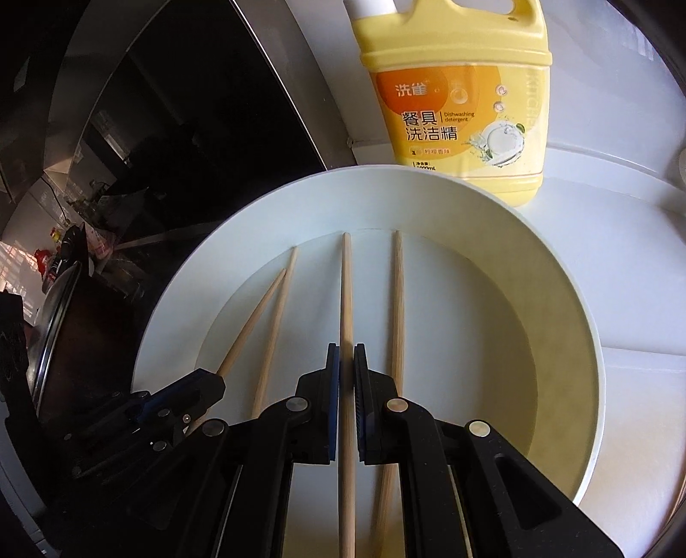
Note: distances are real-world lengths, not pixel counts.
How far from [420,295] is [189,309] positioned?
0.624 feet

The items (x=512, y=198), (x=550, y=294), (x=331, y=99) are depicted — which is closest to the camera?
(x=550, y=294)

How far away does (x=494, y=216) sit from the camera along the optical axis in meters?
0.12

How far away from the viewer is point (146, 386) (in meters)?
0.15

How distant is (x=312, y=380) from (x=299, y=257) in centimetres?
14.8

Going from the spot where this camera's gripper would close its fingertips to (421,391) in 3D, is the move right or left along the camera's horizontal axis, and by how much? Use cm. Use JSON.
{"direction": "right", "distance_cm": 4.3}

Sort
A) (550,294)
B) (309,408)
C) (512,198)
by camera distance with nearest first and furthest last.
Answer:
1. (309,408)
2. (550,294)
3. (512,198)

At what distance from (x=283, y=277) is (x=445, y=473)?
196 mm

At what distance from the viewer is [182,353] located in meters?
0.20

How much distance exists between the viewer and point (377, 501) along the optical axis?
113 mm

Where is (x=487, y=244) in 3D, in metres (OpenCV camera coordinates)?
(0.087, -0.030, 0.143)

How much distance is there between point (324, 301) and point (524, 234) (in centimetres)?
14.0

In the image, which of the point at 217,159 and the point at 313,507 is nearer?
the point at 313,507

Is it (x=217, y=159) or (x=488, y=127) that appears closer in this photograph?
(x=488, y=127)

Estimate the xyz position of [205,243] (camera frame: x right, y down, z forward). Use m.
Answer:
(-0.116, -0.042, 0.196)

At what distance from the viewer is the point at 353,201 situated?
194 mm

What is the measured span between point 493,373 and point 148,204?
0.53m

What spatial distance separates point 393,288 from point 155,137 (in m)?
0.33

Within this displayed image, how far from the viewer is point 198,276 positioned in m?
0.20

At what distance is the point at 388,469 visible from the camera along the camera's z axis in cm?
11.8

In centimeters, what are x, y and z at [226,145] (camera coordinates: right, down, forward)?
(-12.2, -15.2, 22.2)

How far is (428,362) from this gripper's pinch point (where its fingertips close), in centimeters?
5.2

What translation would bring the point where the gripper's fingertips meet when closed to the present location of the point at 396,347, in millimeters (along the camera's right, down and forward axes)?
(30, -3, 27)

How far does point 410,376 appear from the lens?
0.15 metres

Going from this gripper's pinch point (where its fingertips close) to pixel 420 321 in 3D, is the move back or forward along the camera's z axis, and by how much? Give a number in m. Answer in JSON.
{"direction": "forward", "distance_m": 0.032}

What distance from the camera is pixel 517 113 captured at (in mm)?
122

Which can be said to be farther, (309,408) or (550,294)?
(550,294)
